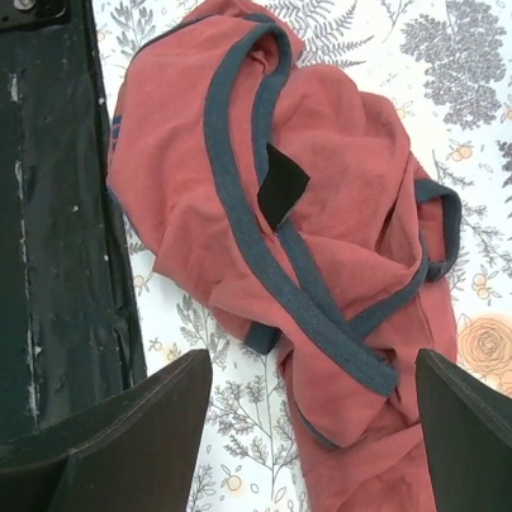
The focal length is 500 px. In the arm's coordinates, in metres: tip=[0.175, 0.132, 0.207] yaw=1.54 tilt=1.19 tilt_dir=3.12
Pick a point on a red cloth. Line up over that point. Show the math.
Red cloth: pixel (359, 219)
Spot straight below the gripper: (319, 407)
Error right in the picture ≈ 0.025 m
Error up in the picture ≈ 0.110 m
Picture right, in the arm's axes = (cos(yaw), sin(yaw)) = (cos(1.54), sin(1.54)) = (0.031, 1.000)
Picture up, in the arm's axes = (-sin(yaw), cos(yaw)) = (-1.000, 0.031)
Move = error right * picture right + error up * picture up = 0.025 * (0.031, 1.000) + 0.110 * (-1.000, 0.031) = (-0.109, 0.028) m
New position = tip + move = (0.175, 0.132) + (-0.109, 0.028) = (0.066, 0.160) m
Distance to move = sqrt((-0.109)^2 + 0.028^2) = 0.113 m
Lined up to begin with (within 0.02 m)? 0.113 >= 0.02, so no
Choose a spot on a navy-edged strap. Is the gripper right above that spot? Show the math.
Navy-edged strap: pixel (430, 190)
Spot straight below the gripper: (319, 407)
Error right in the picture ≈ 0.073 m
Error up in the picture ≈ 0.140 m
Picture right, in the arm's axes = (cos(yaw), sin(yaw)) = (cos(1.54), sin(1.54)) = (0.031, 1.000)
Picture up, in the arm's axes = (-sin(yaw), cos(yaw)) = (-1.000, 0.031)
Move = error right * picture right + error up * picture up = 0.073 * (0.031, 1.000) + 0.140 * (-1.000, 0.031) = (-0.138, 0.077) m
New position = tip + move = (0.175, 0.132) + (-0.138, 0.077) = (0.037, 0.209) m
Distance to move = sqrt((-0.138)^2 + 0.077^2) = 0.158 m
Lined up (within 0.02 m)? 0.158 >= 0.02, so no
